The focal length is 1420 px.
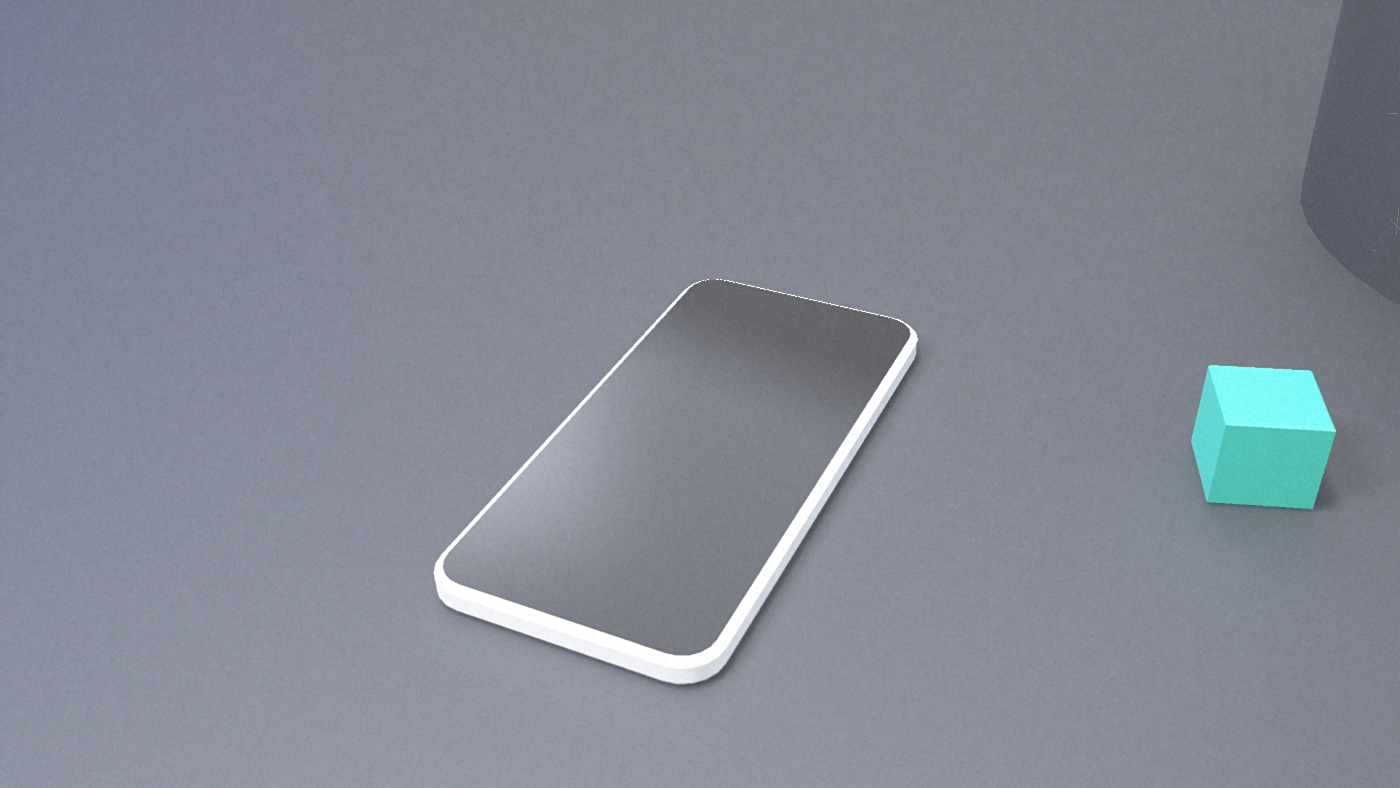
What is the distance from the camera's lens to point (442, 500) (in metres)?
0.378

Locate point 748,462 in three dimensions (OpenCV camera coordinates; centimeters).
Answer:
(1.3, 1.8, 37.6)

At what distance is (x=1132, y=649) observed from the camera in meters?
0.330

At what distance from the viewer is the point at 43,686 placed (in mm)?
326

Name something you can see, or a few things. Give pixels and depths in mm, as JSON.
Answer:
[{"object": "cube", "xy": [1262, 437], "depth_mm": 358}]

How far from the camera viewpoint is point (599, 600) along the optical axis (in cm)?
33.4

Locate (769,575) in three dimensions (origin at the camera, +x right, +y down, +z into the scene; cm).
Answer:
(1.7, 4.4, 34.3)

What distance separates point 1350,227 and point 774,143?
209 mm

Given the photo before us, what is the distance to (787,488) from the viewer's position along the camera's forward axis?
0.367m

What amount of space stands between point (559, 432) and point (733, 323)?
0.073 meters

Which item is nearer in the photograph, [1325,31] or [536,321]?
[536,321]

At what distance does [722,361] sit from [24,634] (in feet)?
0.643

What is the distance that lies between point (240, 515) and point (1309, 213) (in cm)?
36.6

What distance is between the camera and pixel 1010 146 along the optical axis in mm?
549

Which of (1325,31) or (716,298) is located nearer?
(716,298)

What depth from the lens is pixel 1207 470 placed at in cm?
37.3

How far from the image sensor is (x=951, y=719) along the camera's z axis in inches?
12.35

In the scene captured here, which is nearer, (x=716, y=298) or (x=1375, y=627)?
(x=1375, y=627)
